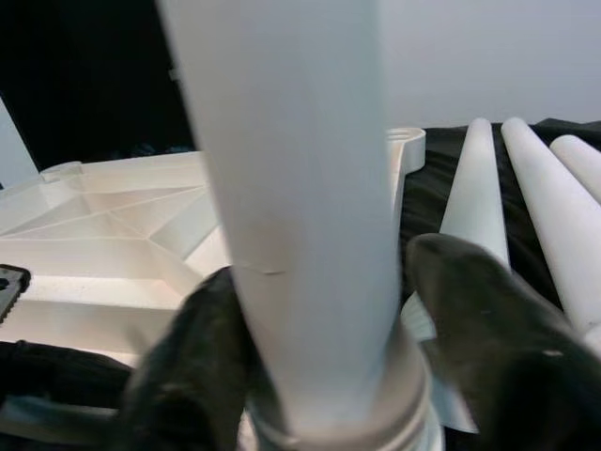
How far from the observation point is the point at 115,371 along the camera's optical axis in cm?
14.8

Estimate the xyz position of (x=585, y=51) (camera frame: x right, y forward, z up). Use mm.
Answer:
(354, 474, 212)

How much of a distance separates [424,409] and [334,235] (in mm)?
48

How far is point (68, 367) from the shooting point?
14.5 cm

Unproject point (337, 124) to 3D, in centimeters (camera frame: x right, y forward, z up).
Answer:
(0.6, 5.8, 1.5)

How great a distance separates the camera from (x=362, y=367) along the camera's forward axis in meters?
0.075

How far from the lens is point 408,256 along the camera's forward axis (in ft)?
0.247

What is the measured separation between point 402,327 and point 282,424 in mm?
31

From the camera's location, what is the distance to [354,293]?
69mm

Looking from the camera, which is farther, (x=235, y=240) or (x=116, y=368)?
(x=116, y=368)

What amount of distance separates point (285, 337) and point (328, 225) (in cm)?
2.4

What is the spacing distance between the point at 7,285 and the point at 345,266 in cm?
14.7

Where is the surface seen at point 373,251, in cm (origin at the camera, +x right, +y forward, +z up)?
(1.3, 6.9, -0.5)

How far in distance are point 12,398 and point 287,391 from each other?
0.131 metres

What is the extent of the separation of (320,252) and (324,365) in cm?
2.4

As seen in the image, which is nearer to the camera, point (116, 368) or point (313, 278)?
point (313, 278)

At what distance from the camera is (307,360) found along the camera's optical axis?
7.2cm

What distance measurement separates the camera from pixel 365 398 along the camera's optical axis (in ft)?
0.251

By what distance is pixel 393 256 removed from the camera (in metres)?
0.074

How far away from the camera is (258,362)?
7.4cm
